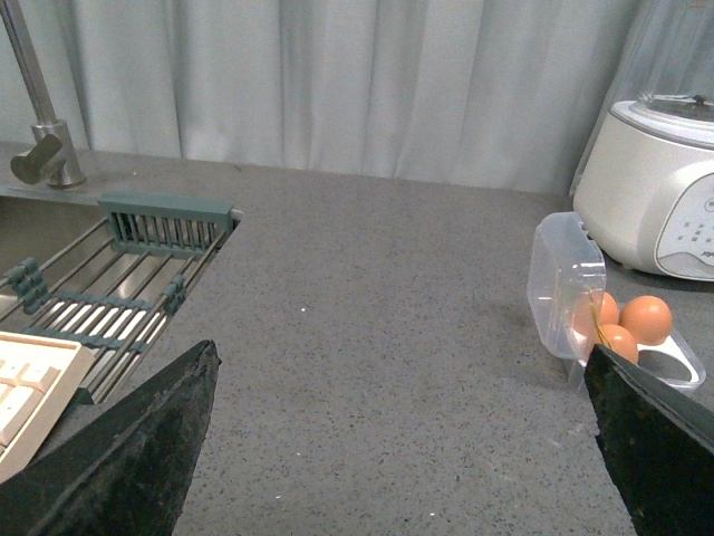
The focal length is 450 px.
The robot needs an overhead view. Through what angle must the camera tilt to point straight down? roughly 58 deg
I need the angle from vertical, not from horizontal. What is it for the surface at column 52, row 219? roughly 69 deg
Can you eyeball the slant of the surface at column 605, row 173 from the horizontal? roughly 88 deg
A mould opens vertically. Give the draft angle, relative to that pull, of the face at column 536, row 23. roughly 0 deg
